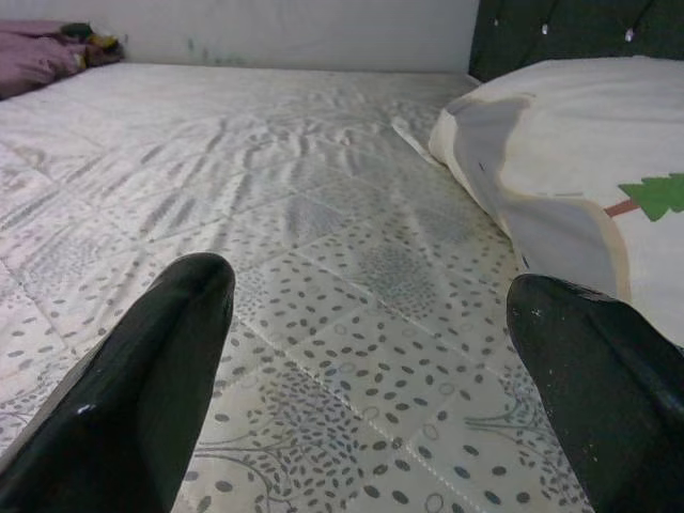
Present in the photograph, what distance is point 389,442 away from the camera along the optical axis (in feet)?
0.81

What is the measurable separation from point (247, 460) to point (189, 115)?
28.82 inches

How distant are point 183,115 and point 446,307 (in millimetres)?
668

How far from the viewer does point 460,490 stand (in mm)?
226

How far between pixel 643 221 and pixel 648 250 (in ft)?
0.07

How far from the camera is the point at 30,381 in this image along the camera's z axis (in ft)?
0.89

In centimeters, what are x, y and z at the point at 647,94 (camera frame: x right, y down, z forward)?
(23.5, -12.6, 33.8)

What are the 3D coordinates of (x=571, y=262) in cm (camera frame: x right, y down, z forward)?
(15.3, 0.4, 29.5)

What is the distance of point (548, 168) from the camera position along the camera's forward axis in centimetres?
34.6

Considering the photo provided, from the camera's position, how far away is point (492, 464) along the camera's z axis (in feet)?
0.79

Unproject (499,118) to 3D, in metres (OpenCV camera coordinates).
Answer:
(0.167, -0.150, 0.470)

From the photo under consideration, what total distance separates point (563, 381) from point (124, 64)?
1461mm

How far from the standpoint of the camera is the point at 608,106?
0.34m

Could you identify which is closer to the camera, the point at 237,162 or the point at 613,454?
the point at 613,454

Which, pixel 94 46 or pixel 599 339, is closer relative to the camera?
pixel 599 339

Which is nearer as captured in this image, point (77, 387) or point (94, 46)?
point (77, 387)

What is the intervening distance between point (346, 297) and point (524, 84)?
309 mm

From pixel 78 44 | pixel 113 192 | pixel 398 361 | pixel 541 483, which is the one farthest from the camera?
pixel 78 44

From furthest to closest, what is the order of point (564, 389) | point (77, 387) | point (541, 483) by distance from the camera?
point (541, 483) > point (564, 389) > point (77, 387)

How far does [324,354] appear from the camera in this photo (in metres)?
0.30

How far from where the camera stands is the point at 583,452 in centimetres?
7.5

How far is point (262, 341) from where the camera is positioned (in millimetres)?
309

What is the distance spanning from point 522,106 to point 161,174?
441 mm
